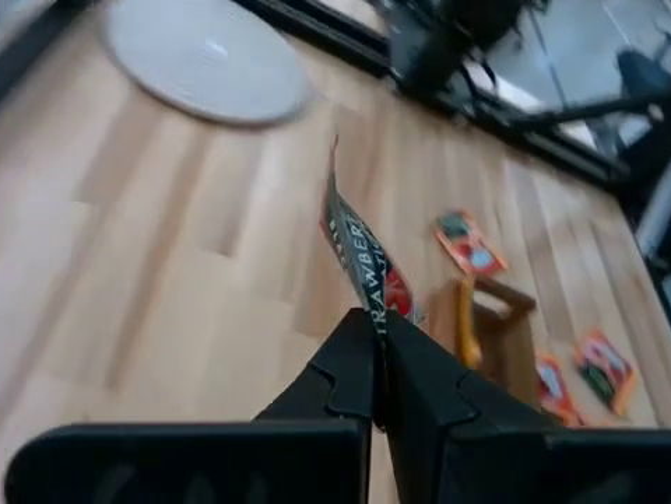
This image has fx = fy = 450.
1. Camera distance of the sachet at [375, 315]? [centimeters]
9.8 centimeters.
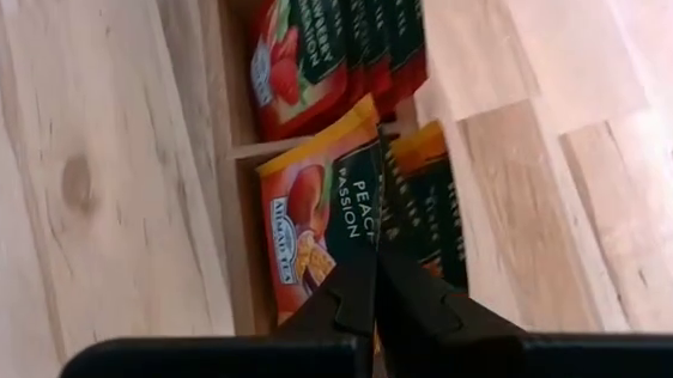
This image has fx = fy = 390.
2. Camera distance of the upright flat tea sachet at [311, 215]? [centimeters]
12.3 centimeters.
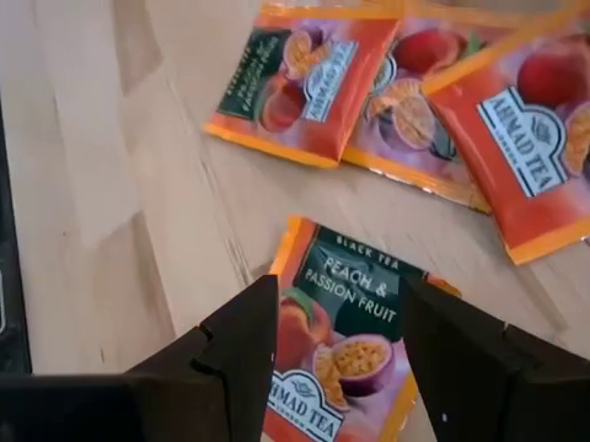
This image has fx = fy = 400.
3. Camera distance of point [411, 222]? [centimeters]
13.4 centimeters.
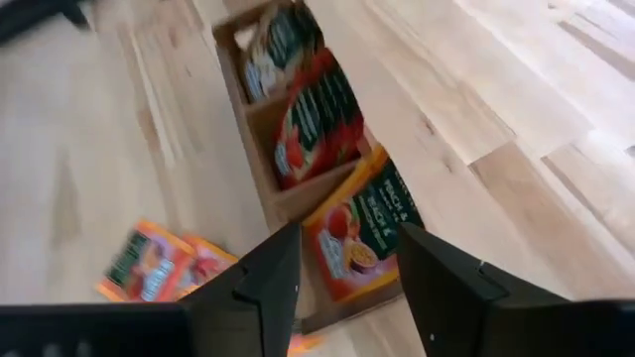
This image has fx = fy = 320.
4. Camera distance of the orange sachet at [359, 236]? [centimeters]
19.0 centimeters.
